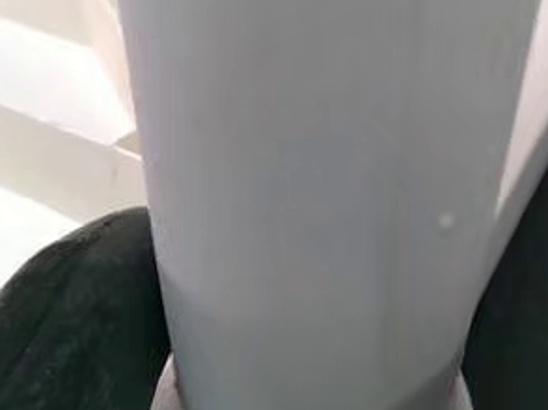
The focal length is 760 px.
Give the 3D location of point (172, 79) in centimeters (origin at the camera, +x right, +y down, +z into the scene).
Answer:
(-0.8, -1.1, 6.3)

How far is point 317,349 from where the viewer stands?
7.4cm

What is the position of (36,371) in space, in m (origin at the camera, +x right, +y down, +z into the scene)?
(-0.019, 0.013, 0.064)

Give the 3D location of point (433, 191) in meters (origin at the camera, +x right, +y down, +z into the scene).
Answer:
(0.014, -0.001, 0.065)

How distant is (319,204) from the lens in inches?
2.56

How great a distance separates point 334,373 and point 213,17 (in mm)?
37

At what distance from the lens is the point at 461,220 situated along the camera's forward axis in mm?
71

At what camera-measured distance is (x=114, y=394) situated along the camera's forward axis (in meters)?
0.070

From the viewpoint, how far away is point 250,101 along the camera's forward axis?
6.2 centimetres

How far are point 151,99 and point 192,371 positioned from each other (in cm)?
3.1

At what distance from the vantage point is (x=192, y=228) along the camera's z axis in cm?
7.0

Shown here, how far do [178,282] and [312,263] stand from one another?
15mm

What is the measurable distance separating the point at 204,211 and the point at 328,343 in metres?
0.018

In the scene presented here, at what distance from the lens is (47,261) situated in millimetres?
75

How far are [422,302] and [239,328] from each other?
0.059 feet

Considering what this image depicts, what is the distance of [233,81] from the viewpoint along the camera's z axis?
0.061 m

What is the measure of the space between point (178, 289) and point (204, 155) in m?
0.016

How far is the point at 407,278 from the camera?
0.233 ft
